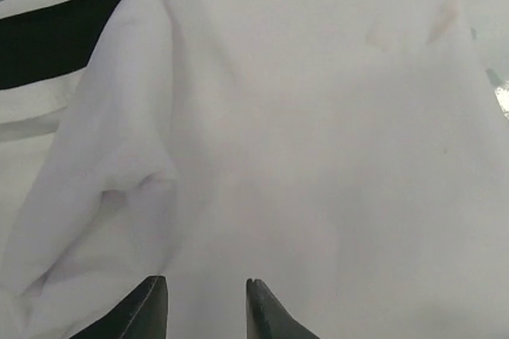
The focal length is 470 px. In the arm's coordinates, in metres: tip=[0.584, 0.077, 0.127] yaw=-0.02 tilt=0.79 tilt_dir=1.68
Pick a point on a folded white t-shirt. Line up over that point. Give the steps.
Folded white t-shirt: pixel (318, 134)
Where the gripper would land: (225, 258)
Offset right in the picture ≈ 0.039 m
Offset up in the picture ≈ 0.054 m
Picture right, in the arm's axes = (cos(yaw), sin(yaw)) = (cos(-0.02), sin(-0.02)) = (1.000, -0.020)
Picture up, in the arm's axes = (-sin(yaw), cos(yaw)) = (0.020, 1.000)
Move = offset right × picture right + offset up × picture up = 0.039 × (1.000, -0.020) + 0.054 × (0.020, 1.000) = (0.040, 0.053) m
New position = tip + move = (0.584, 0.077) + (0.040, 0.053) = (0.624, 0.130) m
Distance to move = √(0.040² + 0.053²) = 0.066 m
Lined up before moving (within 0.02 m)? 0.066 ≥ 0.02, so no
